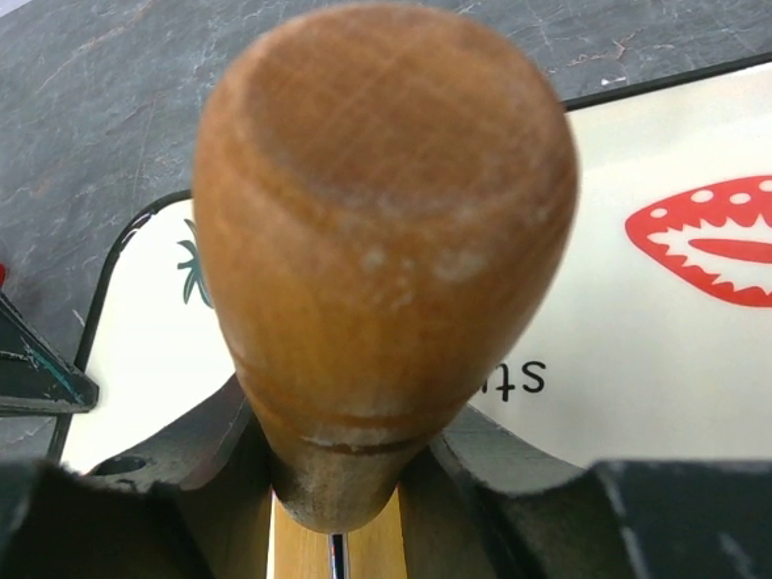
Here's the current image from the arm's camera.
distance from camera to the wooden roller? Use a full sentence.
The z-distance from the camera to the wooden roller is 4.7 centimeters.
Does the wooden roller measure less than 2.2 centimeters from side to side? (yes/no)
no
what depth is the tray at
Use a full sentence.
The camera sees the tray at a depth of 17.2 centimeters.
Measure how far the wooden roller at (382, 185) and the tray at (708, 347) are from each other. Use a full sentence.
Measured point to point, the wooden roller at (382, 185) and the tray at (708, 347) are 16.7 centimeters apart.
